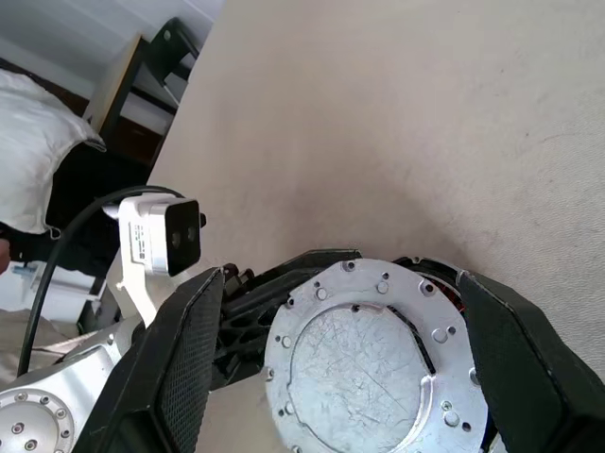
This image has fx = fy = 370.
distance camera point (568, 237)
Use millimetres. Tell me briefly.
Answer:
The distance between the lens and point (568, 237) is 146mm.
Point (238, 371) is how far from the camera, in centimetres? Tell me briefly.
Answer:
Looking through the camera, point (238, 371) is about 19.3cm away.
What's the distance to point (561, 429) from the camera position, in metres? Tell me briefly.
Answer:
The distance between the lens and point (561, 429) is 0.061m.
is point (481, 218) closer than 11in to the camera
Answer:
Yes
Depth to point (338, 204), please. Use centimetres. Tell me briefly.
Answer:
From the viewpoint of this photo, point (338, 204) is 25.3cm away.
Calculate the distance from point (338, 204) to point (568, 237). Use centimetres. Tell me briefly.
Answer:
The 3D distance between point (338, 204) and point (568, 237) comes to 13.4cm.
